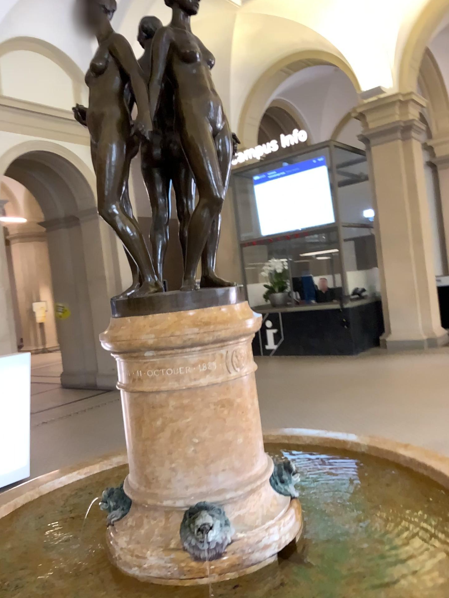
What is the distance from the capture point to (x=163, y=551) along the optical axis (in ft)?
4.66

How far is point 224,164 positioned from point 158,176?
33cm

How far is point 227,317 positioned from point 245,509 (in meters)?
0.58

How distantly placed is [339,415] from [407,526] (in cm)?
108

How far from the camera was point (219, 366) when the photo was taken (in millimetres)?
1500

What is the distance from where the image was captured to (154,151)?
5.80 ft

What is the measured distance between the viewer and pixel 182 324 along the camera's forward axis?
1.44 metres

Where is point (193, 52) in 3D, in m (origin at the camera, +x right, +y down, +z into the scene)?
(-0.09, -0.75, 1.53)

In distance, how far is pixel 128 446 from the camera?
1566 mm

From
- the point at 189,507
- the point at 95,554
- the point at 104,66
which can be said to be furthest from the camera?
the point at 95,554

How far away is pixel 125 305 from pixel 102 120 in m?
0.57

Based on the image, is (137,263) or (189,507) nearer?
(189,507)

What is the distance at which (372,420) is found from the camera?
2601 millimetres

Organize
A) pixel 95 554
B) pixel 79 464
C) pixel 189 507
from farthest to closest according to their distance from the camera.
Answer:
pixel 79 464
pixel 95 554
pixel 189 507

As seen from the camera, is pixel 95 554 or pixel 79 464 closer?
pixel 95 554

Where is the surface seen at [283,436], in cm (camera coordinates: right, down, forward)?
(29, 68, 247)

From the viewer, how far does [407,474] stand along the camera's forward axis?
200cm

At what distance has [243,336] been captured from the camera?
154cm

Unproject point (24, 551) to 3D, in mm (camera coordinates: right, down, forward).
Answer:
(-714, 906, 1802)

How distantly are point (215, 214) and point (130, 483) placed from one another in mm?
892

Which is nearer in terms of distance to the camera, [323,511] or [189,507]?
[189,507]

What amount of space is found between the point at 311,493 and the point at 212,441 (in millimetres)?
551

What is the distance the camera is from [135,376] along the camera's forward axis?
4.95 feet
